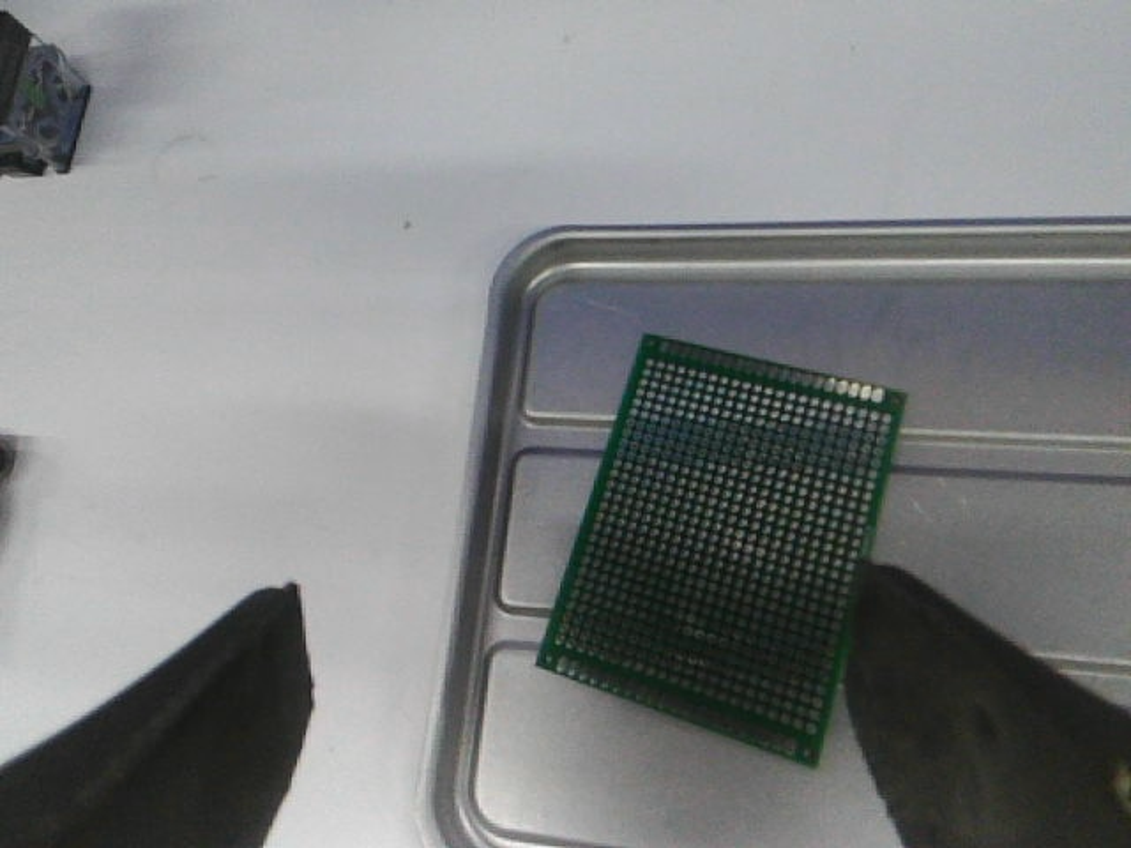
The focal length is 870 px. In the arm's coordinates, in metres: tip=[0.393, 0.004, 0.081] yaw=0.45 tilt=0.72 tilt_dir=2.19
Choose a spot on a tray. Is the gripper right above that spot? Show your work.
Tray: at (463, 583)
Spot straight below the gripper: (634, 673)
Gap right in the image ≈ -0.038 m
Gap up in the image ≈ 0.020 m
Image right, in the arm's axes = (cos(yaw), sin(yaw)) = (cos(0.45), sin(0.45)) = (0.900, 0.435)
Image up, in the arm's axes = (-sin(yaw), cos(yaw)) = (-0.435, 0.900)
Move = gap right · image right + gap up · image up = -0.038 · (0.900, 0.435) + 0.020 · (-0.435, 0.900) = (-0.043, 0.001) m
Goal = tip + move = (0.393, 0.004) + (-0.043, 0.001) = (0.350, 0.005) m
Distance to move = √((-0.043)² + 0.001²) = 0.043 m
Lined up (within 0.02 m)? 0.043 ≥ 0.02, so no
